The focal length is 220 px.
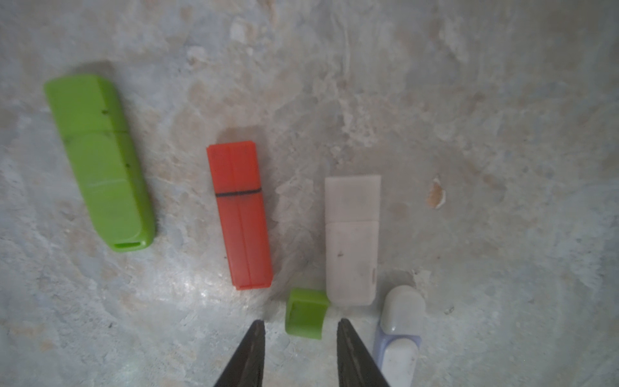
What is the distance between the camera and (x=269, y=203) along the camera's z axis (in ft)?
0.294

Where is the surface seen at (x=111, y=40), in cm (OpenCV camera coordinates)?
(-6.5, -5.3, 7.5)

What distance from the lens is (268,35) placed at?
2.97 inches

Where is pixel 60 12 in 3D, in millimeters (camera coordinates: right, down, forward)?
(-79, -60, 72)

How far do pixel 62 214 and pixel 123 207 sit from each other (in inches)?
1.33

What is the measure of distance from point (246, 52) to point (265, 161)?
36 millimetres

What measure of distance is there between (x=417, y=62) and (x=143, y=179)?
11.1 cm

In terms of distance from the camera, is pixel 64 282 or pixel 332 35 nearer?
pixel 332 35

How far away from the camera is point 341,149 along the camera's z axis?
85 millimetres

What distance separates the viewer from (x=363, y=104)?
3.22 inches

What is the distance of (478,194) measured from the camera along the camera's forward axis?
9.1cm

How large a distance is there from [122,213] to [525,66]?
15.8cm

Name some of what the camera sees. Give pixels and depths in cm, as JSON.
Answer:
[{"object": "broad white drive", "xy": [351, 240], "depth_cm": 8.7}, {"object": "green cap", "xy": [306, 313], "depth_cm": 9.4}, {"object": "blue-white drive", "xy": [400, 335], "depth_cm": 9.9}, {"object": "red drive", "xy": [239, 214], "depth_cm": 8.4}]

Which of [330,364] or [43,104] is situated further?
[330,364]

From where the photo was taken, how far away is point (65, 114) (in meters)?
0.072

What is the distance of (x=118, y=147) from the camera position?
0.075 meters

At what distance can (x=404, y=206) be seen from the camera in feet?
0.301
